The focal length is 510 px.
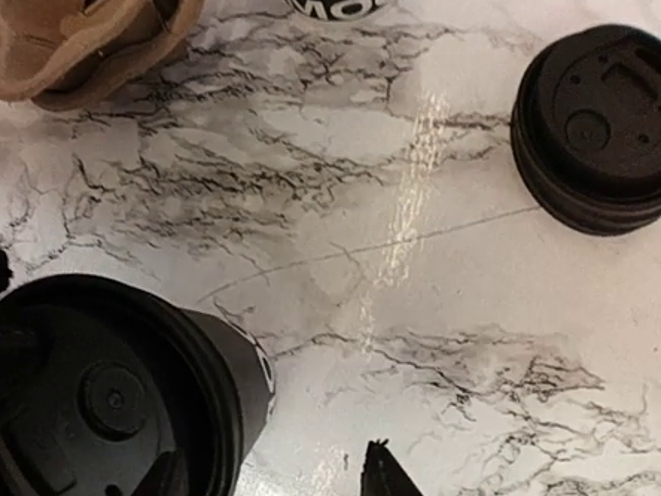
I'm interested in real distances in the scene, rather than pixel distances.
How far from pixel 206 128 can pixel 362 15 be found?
0.095m

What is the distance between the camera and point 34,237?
0.821 feet

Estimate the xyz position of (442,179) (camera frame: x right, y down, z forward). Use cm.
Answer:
(5.1, -3.0, 22.7)

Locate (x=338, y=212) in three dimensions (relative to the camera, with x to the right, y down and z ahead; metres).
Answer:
(0.004, -0.016, 0.231)

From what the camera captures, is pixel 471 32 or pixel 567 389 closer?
pixel 567 389

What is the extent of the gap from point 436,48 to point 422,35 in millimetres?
10

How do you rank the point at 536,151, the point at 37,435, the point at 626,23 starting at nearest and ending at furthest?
the point at 37,435
the point at 536,151
the point at 626,23

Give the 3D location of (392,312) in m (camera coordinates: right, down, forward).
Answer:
(0.027, 0.028, 0.224)

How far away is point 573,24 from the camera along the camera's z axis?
0.227m

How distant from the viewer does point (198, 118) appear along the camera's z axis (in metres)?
0.245

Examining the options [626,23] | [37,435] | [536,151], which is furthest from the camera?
[626,23]

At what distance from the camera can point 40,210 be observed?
251 millimetres

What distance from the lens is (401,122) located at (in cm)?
23.3

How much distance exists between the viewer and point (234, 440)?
118 millimetres

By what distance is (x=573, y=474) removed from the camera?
0.204 meters

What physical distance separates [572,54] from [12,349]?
224mm

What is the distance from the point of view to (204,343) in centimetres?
12.4

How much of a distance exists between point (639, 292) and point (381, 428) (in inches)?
5.25

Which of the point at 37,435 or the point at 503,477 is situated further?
the point at 503,477

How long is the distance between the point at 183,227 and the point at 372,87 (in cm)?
11.3

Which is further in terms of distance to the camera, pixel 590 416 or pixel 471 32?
pixel 471 32

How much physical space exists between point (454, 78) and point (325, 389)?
0.156m

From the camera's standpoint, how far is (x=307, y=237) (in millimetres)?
232
